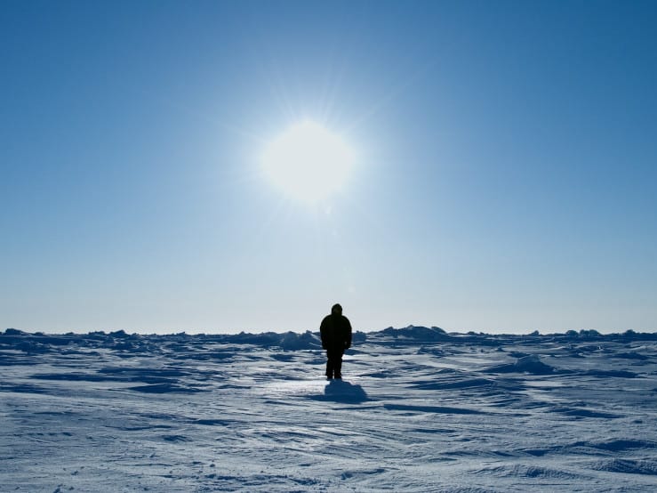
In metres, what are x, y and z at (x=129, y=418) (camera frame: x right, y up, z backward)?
(-2.10, -1.82, -5.81)

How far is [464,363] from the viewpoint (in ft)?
48.8

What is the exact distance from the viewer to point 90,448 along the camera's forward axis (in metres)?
4.45

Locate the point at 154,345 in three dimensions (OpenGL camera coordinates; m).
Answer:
(-7.41, -4.23, -23.44)

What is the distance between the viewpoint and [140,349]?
20764 millimetres

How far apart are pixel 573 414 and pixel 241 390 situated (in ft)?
15.9

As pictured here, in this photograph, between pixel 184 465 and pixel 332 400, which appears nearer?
pixel 184 465

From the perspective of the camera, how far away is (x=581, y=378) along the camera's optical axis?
34.5 ft

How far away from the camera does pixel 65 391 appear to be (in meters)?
7.93

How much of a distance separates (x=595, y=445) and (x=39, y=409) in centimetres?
570

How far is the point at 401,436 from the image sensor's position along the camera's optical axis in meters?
5.23

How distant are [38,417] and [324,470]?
341 centimetres

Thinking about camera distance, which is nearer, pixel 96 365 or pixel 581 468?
pixel 581 468

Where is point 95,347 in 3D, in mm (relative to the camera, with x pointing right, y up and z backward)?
(-9496, -4131, -22509)

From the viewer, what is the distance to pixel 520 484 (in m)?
3.57

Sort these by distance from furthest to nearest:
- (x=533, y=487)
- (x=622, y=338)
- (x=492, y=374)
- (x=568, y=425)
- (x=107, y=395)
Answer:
(x=622, y=338) > (x=492, y=374) > (x=107, y=395) > (x=568, y=425) > (x=533, y=487)

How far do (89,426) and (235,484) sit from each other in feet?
8.29

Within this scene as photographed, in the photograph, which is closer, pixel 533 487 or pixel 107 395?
pixel 533 487

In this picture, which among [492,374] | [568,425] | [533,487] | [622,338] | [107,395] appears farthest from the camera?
[622,338]

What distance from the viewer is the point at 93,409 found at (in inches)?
247

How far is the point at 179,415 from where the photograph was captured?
619 cm

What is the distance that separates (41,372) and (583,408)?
9.60 metres

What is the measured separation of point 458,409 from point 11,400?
18.0 feet
